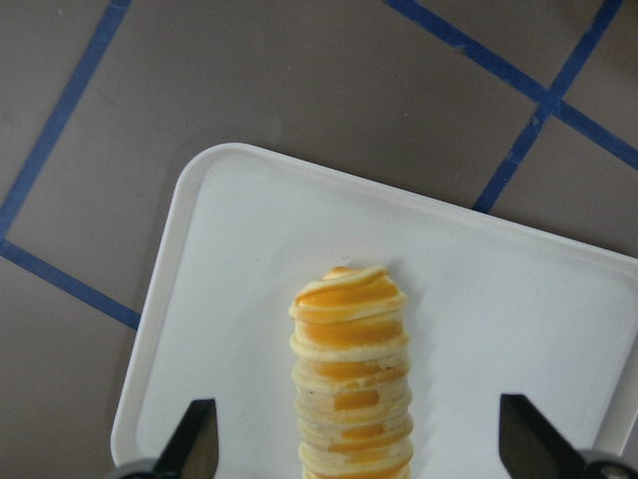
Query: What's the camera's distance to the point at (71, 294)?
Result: 0.275 m
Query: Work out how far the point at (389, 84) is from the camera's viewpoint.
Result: 0.264 m
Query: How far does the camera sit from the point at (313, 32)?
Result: 0.259 m
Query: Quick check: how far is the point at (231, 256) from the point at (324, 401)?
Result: 0.097 m
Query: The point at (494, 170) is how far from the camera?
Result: 0.272 m
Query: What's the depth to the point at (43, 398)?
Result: 0.282 m
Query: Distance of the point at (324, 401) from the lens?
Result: 0.247 m
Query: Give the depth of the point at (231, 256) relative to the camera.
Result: 0.273 m
